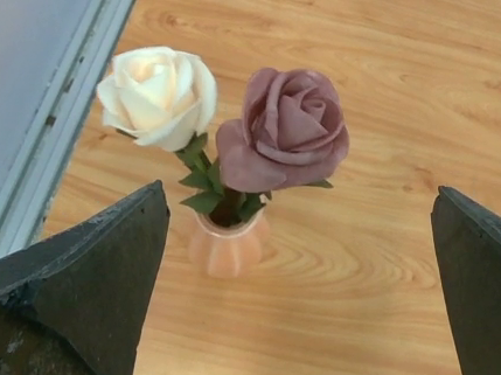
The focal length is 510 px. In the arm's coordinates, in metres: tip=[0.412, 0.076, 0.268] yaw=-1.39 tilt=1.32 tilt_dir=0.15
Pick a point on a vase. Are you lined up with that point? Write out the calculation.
Vase: at (224, 248)
Spot straight below the gripper: (259, 296)
Gap right in the image ≈ -0.026 m
Gap up in the image ≈ 0.014 m
Image right, in the arm's axes = (cos(yaw), sin(yaw)) = (cos(-1.39), sin(-1.39)) = (0.180, -0.984)
Image up, in the arm's axes = (-sin(yaw), cos(yaw)) = (0.984, 0.180)
Move = gap right × image right + gap up × image up = -0.026 × (0.180, -0.984) + 0.014 × (0.984, 0.180) = (0.009, 0.028) m
Target = tip + move = (0.412, 0.076) + (0.009, 0.028) = (0.421, 0.104) m
Length of the move = √(0.009² + 0.028²) = 0.029 m
Lined up (within 0.02 m)? 0.029 ≥ 0.02, so no
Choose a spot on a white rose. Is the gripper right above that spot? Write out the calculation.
White rose: at (155, 95)
Spot straight below the gripper: (259, 296)
Gap right in the image ≈ -0.052 m
Gap up in the image ≈ 0.048 m
Image right, in the arm's axes = (cos(yaw), sin(yaw)) = (cos(-1.39), sin(-1.39)) = (0.180, -0.984)
Image up, in the arm's axes = (-sin(yaw), cos(yaw)) = (0.984, 0.180)
Move = gap right × image right + gap up × image up = -0.052 × (0.180, -0.984) + 0.048 × (0.984, 0.180) = (0.038, 0.060) m
Target = tip + move = (0.412, 0.076) + (0.038, 0.060) = (0.450, 0.136) m
Length of the move = √(0.038² + 0.060²) = 0.071 m
Lined up (within 0.02 m)? 0.071 ≥ 0.02, so no
